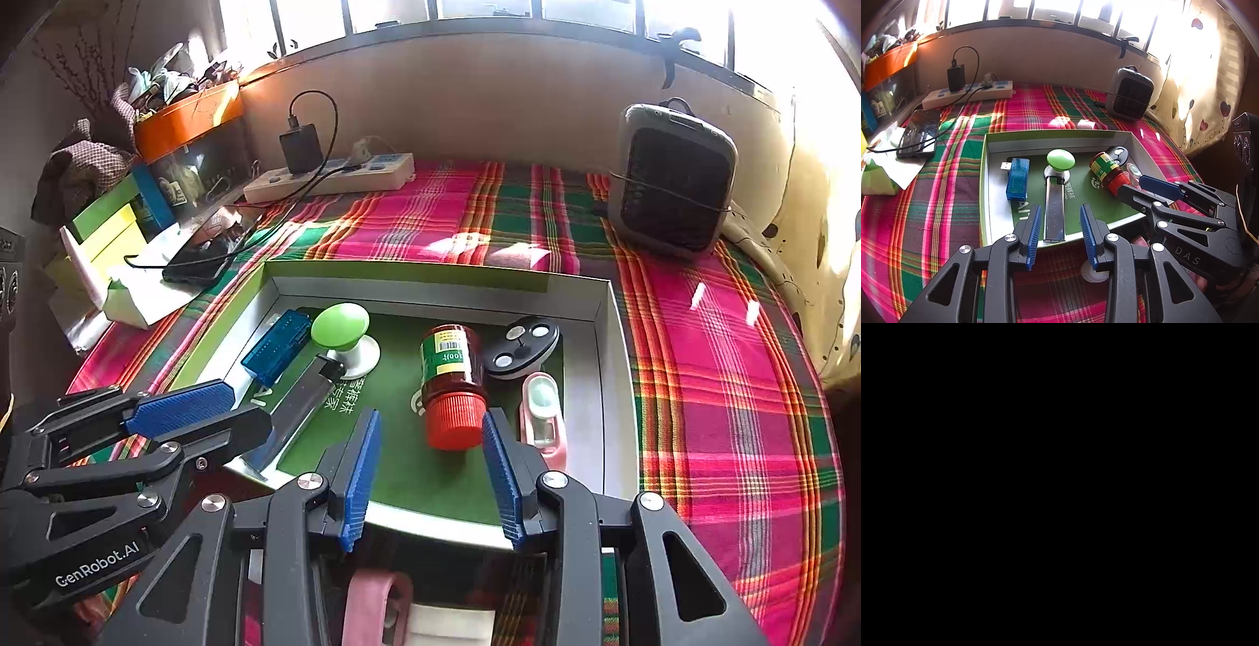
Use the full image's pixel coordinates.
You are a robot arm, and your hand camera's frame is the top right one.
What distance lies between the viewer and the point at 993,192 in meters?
0.166

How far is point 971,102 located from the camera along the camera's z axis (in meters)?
0.304

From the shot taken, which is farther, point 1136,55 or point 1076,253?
point 1136,55

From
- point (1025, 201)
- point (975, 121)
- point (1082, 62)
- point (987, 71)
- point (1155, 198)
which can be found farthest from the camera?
point (1082, 62)

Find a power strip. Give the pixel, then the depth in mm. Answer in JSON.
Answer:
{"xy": [968, 93], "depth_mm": 288}

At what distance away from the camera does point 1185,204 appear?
0.210 m

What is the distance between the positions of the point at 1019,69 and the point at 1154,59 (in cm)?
51.0

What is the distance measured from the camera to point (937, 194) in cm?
14.7

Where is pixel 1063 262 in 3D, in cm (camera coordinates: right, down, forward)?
(0.3, 9.3, 13.2)

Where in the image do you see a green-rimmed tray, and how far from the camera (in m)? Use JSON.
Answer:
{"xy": [983, 188], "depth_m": 0.139}

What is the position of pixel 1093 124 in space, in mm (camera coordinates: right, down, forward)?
(72, -93, 308)

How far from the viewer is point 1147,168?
22.6 cm

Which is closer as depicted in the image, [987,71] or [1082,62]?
[987,71]

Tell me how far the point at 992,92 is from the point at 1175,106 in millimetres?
635

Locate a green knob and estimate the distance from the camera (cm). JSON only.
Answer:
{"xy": [1060, 160], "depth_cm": 17.7}

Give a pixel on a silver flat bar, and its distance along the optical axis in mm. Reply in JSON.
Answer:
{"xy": [1054, 209], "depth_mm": 158}

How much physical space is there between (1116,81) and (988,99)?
1.027 ft

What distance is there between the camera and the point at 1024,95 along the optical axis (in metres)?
0.359

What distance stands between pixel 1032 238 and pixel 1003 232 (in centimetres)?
7.3

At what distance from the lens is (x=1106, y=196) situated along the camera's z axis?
7.64 inches

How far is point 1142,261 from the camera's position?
6.1 cm

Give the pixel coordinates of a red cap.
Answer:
(1117, 183)

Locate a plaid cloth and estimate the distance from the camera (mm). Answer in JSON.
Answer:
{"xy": [948, 211], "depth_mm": 138}
